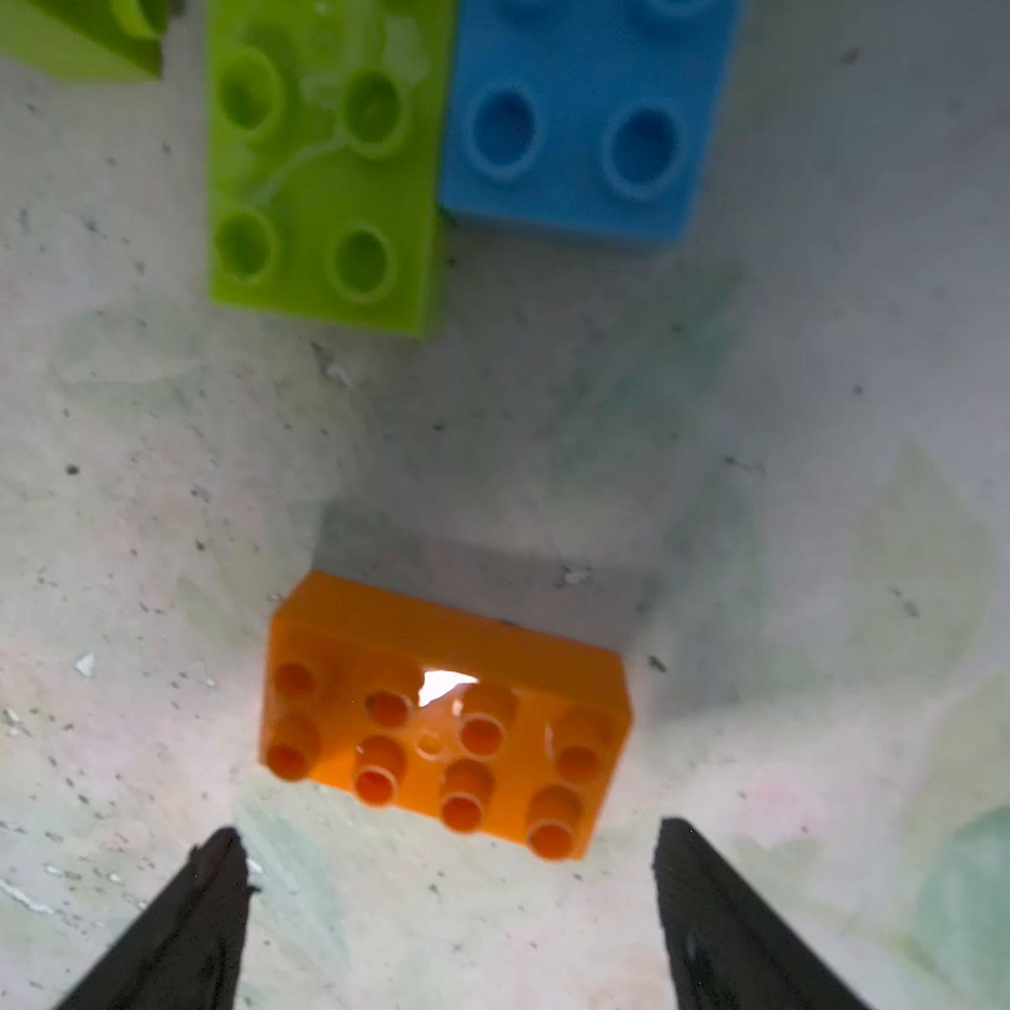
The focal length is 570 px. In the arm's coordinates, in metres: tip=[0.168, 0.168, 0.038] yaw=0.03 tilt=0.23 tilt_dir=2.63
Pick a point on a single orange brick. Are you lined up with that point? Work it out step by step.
Single orange brick: pixel (443, 743)
Spot straight below the gripper: (449, 811)
Gap right in the image ≈ -0.002 m
Gap up in the image ≈ 0.011 m
Image right, in the arm's axes = (cos(yaw), sin(yaw)) = (cos(0.03), sin(0.03)) = (1.000, 0.030)
Image up, in the arm's axes = (-sin(yaw), cos(yaw)) = (-0.030, 1.000)
Move = gap right · image right + gap up · image up = -0.002 · (1.000, 0.030) + 0.011 · (-0.030, 1.000) = (-0.002, 0.011) m
Goal = tip + move = (0.168, 0.168) + (-0.002, 0.011) = (0.166, 0.179) m
Distance to move = √((-0.002)² + 0.011²) = 0.011 m
Lined up (within 0.02 m)? 0.011 < 0.02, so yes
